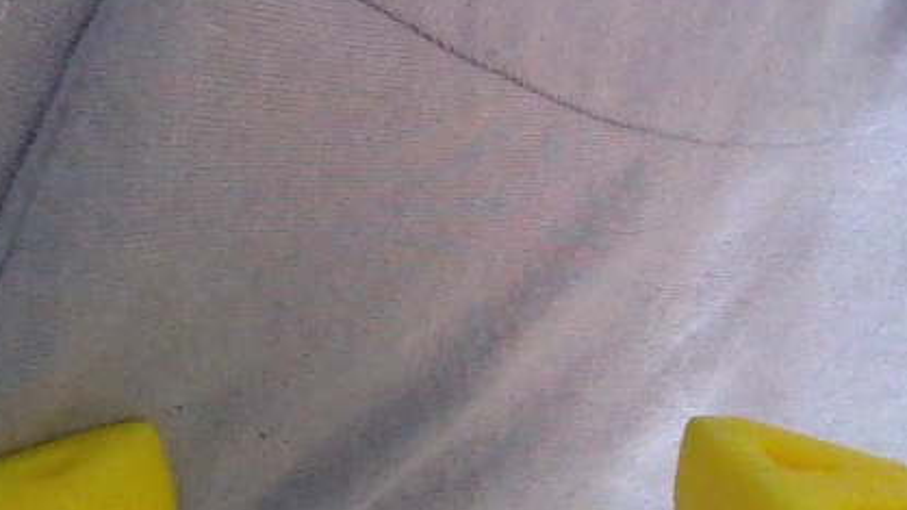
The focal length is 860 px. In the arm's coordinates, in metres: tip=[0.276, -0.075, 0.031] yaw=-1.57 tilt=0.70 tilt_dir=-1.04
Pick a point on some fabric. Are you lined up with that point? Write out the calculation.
Fabric: pixel (571, 59)
Going straight down, the gripper lands at: (347, 416)
Error right in the image: about 0.037 m
Error up in the image: about 0.043 m
Image right, in the arm's axes = (cos(yaw), sin(yaw)) = (cos(-1.57), sin(-1.57)) = (0.001, -1.000)
Image up, in the arm's axes = (-sin(yaw), cos(yaw)) = (1.000, 0.001)
Move = error right * image right + error up * image up = 0.037 * (0.001, -1.000) + 0.043 * (1.000, 0.001) = (0.043, -0.037) m
Goal = tip + move = (0.276, -0.075) + (0.043, -0.037) = (0.319, -0.112) m
Length of the move = sqrt(0.043^2 + (-0.037)^2) = 0.057 m
Lined up (within 0.02 m)? 0.057 >= 0.02, so no
